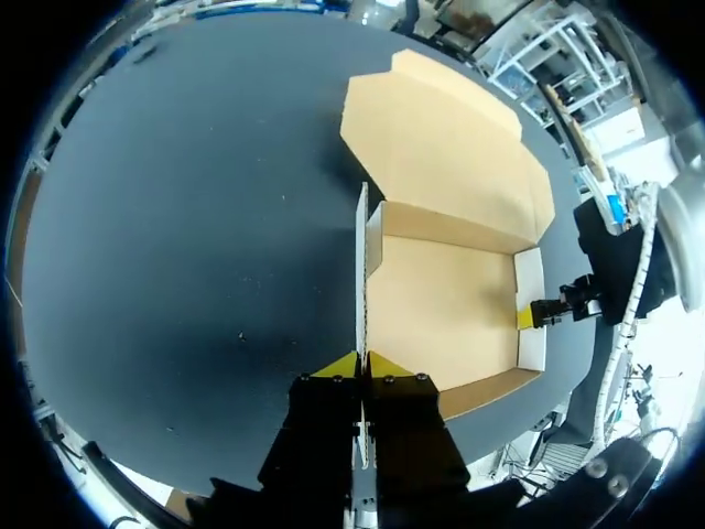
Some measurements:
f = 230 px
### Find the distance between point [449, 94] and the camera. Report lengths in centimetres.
Approx. 16.0 cm.

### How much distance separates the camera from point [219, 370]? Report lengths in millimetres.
Approx. 130 mm.

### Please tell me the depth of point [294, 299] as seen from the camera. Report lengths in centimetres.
Approx. 15.5 cm.

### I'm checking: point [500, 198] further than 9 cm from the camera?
Yes.

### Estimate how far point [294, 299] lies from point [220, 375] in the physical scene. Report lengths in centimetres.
Approx. 8.0 cm.

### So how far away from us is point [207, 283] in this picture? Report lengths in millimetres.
Approx. 136 mm.

